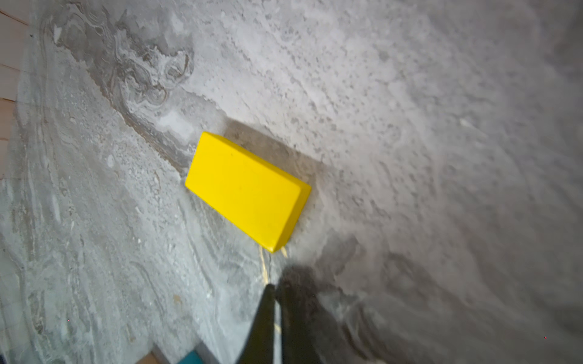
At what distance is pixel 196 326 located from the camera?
123 millimetres

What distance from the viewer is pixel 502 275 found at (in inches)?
2.55

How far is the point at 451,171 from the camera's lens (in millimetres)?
71

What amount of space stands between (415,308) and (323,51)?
10.4 centimetres

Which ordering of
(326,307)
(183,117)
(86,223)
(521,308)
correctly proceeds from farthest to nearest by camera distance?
(86,223) > (183,117) > (326,307) > (521,308)

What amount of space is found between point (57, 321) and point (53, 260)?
0.06m

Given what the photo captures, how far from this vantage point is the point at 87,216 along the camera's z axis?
0.18 meters

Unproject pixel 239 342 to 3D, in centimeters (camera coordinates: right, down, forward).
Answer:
(-1.2, 4.7, 6.2)

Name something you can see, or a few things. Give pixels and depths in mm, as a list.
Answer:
- yellow block [246,189]: 90 mm

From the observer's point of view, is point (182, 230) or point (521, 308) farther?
point (182, 230)

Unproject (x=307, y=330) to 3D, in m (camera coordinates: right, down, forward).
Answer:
(0.009, 0.046, 0.066)

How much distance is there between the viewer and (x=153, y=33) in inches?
5.79

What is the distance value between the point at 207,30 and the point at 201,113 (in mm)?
47

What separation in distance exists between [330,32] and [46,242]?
0.33 m

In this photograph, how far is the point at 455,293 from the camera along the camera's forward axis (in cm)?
7.0

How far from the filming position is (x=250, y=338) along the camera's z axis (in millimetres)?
64

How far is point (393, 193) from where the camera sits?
0.08 metres
